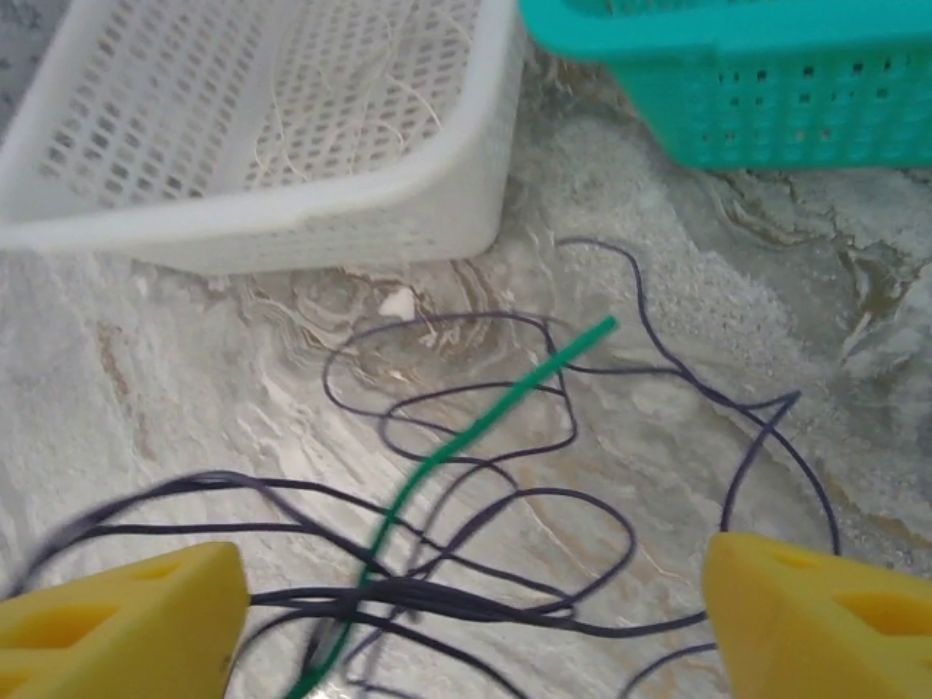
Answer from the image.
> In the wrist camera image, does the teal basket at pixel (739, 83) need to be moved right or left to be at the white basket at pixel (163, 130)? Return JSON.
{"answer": "left"}
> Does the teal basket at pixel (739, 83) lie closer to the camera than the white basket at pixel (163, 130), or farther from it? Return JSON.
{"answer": "closer"}
